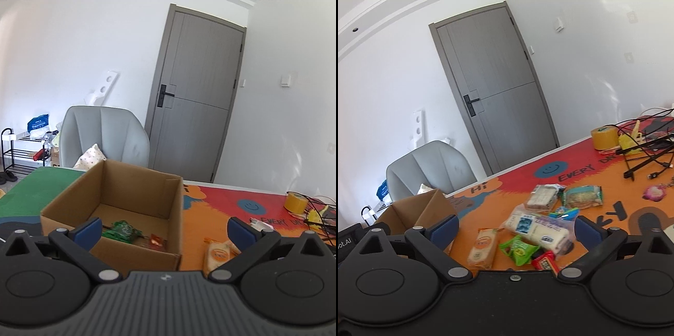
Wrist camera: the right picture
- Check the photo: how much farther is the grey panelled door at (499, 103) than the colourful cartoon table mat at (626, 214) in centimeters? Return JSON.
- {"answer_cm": 163.6}
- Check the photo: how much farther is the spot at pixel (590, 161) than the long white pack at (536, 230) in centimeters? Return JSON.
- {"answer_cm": 18.8}
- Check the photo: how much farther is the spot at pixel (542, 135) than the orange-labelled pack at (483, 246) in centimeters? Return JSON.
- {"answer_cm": 177.4}
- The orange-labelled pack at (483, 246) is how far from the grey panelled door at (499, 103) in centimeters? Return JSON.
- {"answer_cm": 178.5}
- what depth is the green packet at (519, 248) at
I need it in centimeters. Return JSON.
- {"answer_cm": 25.0}
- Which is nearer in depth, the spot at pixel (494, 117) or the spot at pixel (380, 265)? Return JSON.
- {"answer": "spot at pixel (380, 265)"}
